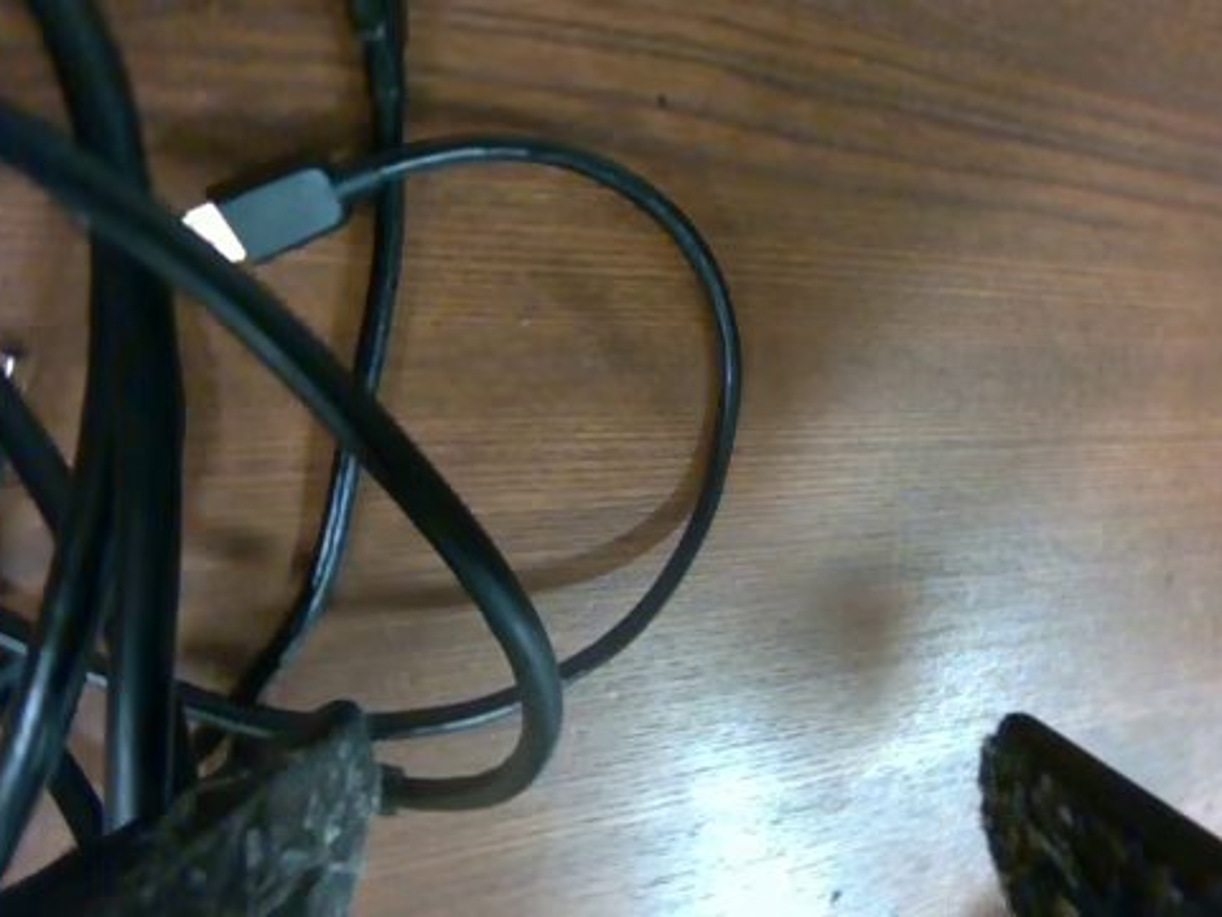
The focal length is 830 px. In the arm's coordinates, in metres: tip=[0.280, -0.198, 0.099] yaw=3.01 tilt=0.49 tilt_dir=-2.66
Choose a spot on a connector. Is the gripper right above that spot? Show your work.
Connector: at (283, 212)
Where the gripper would land: (501, 522)
Gap right in the image ~ -0.042 m
Gap up in the image ~ 0.067 m
Image right, in the arm's axes = (cos(yaw), sin(yaw)) = (cos(3.01), sin(3.01)) = (-0.991, 0.131)
Image up, in the arm's axes = (-sin(yaw), cos(yaw)) = (-0.131, -0.991)
Move = gap right * image right + gap up * image up = -0.042 * (-0.991, 0.131) + 0.067 * (-0.131, -0.991) = (0.033, -0.072) m
New position = tip + move = (0.280, -0.198) + (0.033, -0.072) = (0.313, -0.270) m
Length of the move = sqrt(0.033**2 + (-0.072)**2) = 0.079 m
Lined up (within 0.02 m)? 0.079 >= 0.02, so no
